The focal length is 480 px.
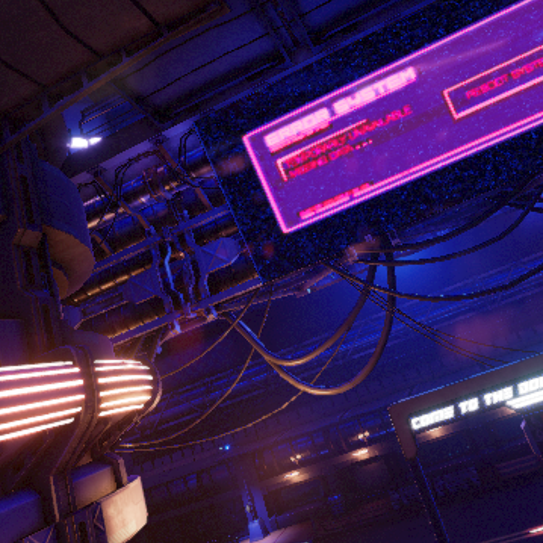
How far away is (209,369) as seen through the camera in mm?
41067

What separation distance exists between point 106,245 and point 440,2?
11.2m

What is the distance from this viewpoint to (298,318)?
46907 millimetres

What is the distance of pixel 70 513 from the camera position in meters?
6.34

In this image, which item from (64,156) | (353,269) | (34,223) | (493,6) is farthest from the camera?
(353,269)

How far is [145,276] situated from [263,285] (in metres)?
3.19

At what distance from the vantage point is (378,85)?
10515 millimetres

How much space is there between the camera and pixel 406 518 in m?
27.7

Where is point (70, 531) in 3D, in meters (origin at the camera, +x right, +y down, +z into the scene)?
(-2.27, 2.91, 6.13)

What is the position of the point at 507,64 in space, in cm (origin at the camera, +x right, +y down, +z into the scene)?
(517, -455, 977)

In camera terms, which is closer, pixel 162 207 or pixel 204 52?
pixel 204 52

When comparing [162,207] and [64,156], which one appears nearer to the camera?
[64,156]

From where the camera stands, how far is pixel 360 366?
34.6 m

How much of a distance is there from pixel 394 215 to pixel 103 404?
7.26m

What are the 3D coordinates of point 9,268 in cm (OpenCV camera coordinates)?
(-354, -10, 690)

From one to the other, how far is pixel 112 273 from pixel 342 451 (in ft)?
83.2

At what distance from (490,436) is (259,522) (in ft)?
52.4

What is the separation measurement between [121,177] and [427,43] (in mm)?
8656

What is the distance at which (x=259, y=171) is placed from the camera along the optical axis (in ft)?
38.0

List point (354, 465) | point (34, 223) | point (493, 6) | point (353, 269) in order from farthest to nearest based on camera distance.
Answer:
point (354, 465)
point (353, 269)
point (493, 6)
point (34, 223)

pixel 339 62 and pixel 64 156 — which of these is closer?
pixel 339 62

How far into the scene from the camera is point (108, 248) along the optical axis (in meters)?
14.9

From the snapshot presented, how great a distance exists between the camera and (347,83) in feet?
35.0
